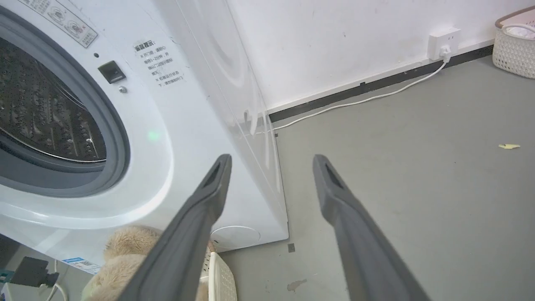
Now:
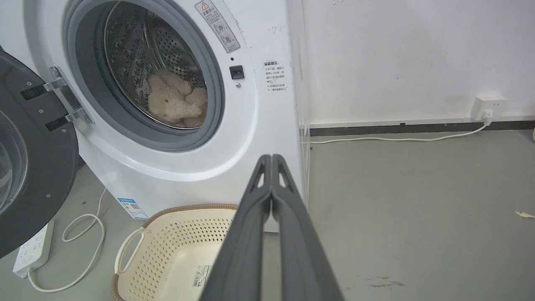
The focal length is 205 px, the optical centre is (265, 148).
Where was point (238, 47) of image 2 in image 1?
[95, 35]
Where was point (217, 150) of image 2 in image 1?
[143, 178]
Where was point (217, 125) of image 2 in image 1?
[127, 148]
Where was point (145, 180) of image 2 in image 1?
[78, 235]
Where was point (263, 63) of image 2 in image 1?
[134, 48]
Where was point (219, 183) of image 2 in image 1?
[164, 215]
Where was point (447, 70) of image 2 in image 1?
[393, 13]
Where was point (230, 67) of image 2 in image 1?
[100, 68]
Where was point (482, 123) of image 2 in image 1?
[441, 61]
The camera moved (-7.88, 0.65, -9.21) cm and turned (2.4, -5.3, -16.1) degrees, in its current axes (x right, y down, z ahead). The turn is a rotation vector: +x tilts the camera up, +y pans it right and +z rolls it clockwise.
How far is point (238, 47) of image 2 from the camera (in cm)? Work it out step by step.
Same point in image 1: (95, 35)
Lens distortion: too large to triangulate
Depth by eye ≈ 32.1 cm
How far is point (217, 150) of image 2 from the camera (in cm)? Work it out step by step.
Same point in image 1: (143, 178)
Lens distortion: small
Without the rotation = (143, 178) rotated by (-2.4, 5.3, 16.1) degrees = (162, 154)
Parallax in x = 162 − 217 = -55 px
Pixels from centre = 162 − 265 = -103 px
Depth = (focal length × move right − pixels from centre × move ahead) ÷ parallax = (205 × (-7.88) − (-103) × (-9.21)) ÷ (-55) = (-1615.4 − 948.63) ÷ (-55) = -2564.03 ÷ (-55) = 46.6 cm
